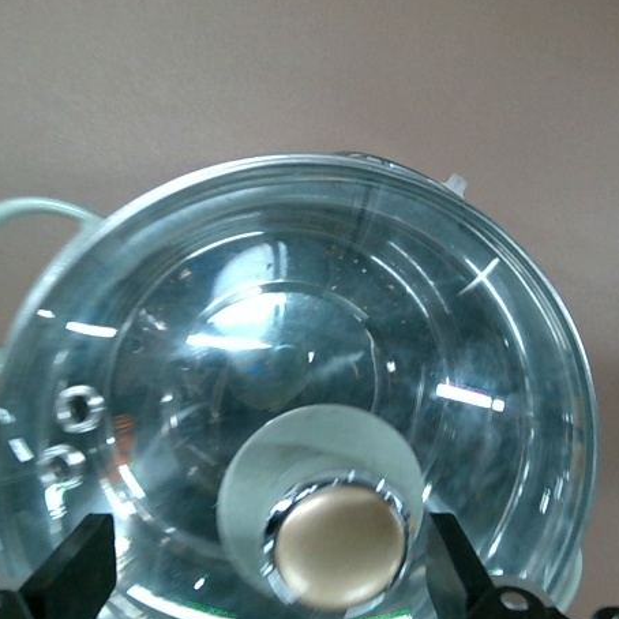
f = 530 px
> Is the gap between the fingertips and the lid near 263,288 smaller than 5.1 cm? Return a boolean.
false
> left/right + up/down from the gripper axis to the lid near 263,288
0.8 cm to the left; 7.2 cm up
